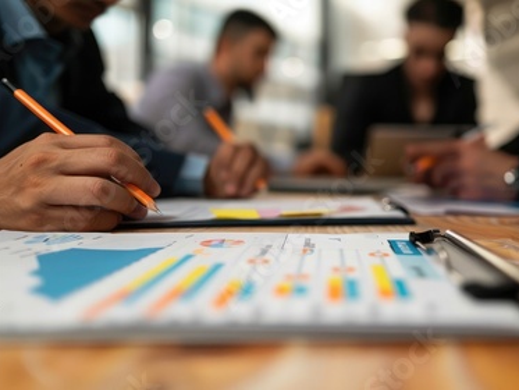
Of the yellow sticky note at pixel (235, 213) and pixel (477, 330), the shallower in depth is pixel (477, 330).
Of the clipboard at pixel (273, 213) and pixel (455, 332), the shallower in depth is pixel (455, 332).
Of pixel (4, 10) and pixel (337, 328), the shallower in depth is pixel (337, 328).
